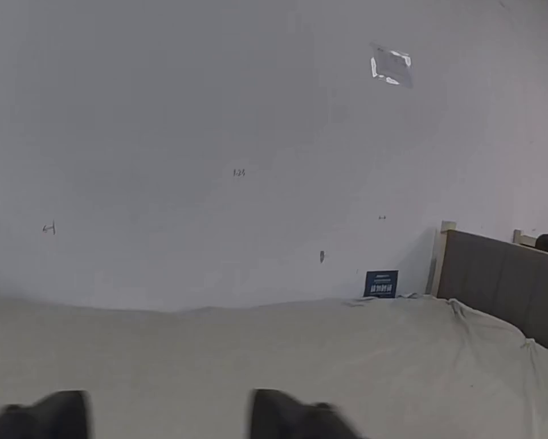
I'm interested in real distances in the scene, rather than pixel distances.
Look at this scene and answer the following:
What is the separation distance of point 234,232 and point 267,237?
122mm

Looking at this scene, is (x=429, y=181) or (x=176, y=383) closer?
(x=176, y=383)

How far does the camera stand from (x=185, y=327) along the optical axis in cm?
85.6

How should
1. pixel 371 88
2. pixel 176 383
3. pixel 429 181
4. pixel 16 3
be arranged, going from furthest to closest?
1. pixel 429 181
2. pixel 371 88
3. pixel 16 3
4. pixel 176 383

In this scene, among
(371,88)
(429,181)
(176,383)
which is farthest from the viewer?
(429,181)

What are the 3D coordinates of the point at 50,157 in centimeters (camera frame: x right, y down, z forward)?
(-70.8, -22.4, 86.4)

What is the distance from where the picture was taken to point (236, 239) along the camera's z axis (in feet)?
3.63

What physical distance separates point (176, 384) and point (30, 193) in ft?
2.61

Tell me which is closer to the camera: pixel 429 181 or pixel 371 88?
pixel 371 88

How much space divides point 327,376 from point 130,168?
0.83 meters

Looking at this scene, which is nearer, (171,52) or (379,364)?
(379,364)

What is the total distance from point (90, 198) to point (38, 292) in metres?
0.39

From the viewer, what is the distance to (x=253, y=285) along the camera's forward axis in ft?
3.75

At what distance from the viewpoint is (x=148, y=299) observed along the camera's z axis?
101.7cm

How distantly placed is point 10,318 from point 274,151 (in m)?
1.02

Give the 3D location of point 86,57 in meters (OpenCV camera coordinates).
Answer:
(-0.579, -0.569, 0.873)

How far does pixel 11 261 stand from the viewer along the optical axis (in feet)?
2.74

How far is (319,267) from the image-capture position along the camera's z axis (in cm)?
123.0

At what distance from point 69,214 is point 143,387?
661 mm

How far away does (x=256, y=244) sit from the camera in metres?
1.13

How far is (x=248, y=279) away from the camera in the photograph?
113.4cm

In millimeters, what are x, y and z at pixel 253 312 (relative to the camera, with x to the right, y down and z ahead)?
(-58, 303, 1036)

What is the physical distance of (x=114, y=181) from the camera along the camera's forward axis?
3.109 ft
